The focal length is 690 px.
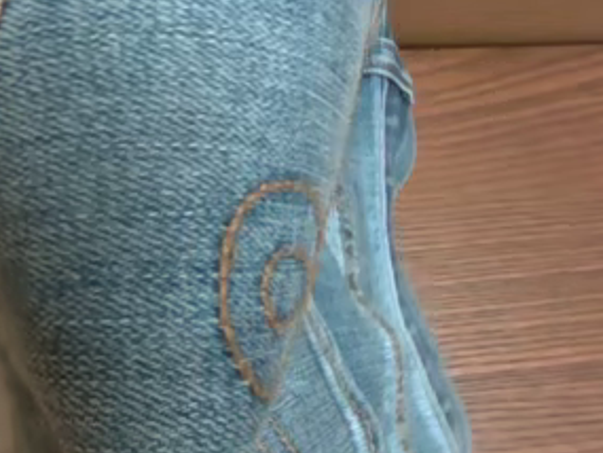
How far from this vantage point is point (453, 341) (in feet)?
1.085

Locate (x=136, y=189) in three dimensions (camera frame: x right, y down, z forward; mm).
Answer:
(-17, -4, 69)

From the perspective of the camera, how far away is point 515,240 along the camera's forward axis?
355 millimetres

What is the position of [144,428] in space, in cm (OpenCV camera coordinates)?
(-1.6, 2.0, 6.7)

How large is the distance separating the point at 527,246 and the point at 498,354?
56mm

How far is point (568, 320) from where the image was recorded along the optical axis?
13.76 inches

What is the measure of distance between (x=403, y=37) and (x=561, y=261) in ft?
0.440

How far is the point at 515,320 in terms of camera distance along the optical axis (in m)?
0.342

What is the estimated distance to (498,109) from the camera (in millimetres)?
376

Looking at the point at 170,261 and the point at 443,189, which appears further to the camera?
the point at 443,189

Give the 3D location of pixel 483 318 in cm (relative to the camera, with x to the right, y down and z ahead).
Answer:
(8.2, 4.3, 33.8)

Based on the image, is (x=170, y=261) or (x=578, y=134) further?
(x=578, y=134)

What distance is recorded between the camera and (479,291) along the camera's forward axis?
0.342 m

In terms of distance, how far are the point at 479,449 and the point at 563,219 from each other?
12.2 centimetres

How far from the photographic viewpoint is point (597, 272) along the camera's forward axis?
0.362m

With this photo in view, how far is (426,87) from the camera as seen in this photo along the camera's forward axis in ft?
1.209

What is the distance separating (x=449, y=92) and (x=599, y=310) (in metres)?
0.127

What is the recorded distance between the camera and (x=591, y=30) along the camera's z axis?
39.2 centimetres

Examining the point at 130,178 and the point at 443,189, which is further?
the point at 443,189

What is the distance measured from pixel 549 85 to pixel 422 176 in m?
0.092

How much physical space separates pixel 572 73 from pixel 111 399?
37.7cm
